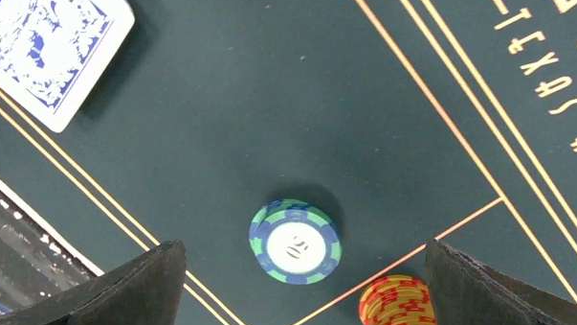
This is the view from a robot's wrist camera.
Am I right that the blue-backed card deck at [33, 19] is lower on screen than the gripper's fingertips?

nope

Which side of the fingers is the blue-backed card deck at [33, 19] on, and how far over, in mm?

left by 104

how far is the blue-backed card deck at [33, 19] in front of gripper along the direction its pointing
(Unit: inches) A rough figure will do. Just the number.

3

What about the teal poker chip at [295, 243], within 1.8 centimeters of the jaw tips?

nope

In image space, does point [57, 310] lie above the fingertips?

nope

